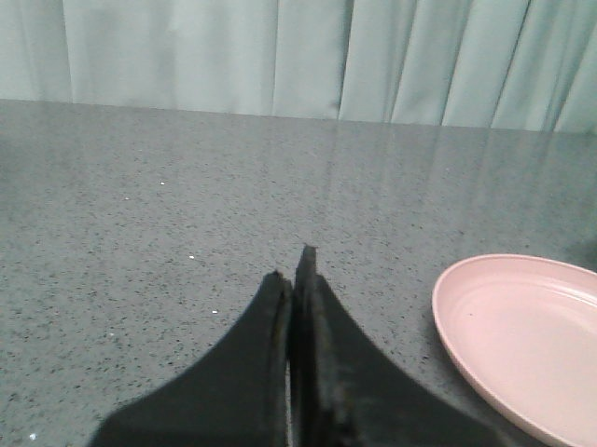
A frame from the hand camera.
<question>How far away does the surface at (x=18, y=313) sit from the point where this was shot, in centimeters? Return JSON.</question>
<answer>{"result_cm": 32.3}</answer>
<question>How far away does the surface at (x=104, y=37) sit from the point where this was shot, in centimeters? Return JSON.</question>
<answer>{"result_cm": 69.6}</answer>
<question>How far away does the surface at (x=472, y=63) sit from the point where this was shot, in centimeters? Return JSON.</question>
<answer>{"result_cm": 78.3}</answer>
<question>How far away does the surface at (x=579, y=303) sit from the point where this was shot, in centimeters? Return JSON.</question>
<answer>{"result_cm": 37.9}</answer>
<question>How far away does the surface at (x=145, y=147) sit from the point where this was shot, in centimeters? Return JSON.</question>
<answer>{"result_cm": 60.8}</answer>
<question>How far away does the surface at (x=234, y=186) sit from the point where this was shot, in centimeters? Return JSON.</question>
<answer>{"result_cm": 53.0}</answer>
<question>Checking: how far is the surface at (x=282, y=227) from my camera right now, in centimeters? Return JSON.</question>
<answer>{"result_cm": 45.8}</answer>
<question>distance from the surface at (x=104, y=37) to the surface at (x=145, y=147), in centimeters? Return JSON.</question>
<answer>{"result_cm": 21.7}</answer>
